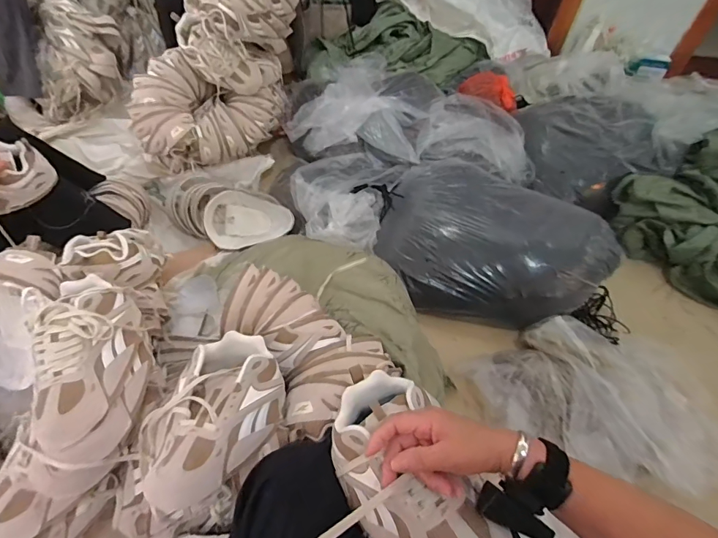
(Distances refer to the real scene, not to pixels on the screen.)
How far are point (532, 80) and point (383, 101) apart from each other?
700 millimetres

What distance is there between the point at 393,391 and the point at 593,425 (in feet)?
1.826

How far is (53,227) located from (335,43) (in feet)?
4.428

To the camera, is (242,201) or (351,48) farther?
(351,48)

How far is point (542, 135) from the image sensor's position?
3.973ft

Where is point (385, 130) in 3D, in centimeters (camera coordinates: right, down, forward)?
(7.9, -42.4, 126.1)

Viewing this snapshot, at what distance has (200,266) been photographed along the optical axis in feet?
3.365

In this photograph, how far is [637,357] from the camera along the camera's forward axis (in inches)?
39.54

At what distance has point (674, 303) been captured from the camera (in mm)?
1148

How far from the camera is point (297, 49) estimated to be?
1.506m

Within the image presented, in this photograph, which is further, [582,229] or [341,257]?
[582,229]

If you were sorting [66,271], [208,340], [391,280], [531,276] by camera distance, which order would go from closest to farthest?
1. [66,271]
2. [208,340]
3. [391,280]
4. [531,276]

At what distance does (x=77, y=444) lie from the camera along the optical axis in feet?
1.632

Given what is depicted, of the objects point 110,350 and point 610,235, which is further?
point 610,235

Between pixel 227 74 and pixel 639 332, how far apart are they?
51.25 inches

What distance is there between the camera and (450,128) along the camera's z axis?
4.062 ft

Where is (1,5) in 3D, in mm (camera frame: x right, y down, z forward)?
(-1054, -778, 1182)

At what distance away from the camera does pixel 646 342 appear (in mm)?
1016

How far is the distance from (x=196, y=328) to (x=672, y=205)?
1.263 metres

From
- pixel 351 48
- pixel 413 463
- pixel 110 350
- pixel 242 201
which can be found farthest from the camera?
pixel 351 48

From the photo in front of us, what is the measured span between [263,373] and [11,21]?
56.19 inches

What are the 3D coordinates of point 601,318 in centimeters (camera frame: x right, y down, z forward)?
(61.6, 12.6, 106.9)

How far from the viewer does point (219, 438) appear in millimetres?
520
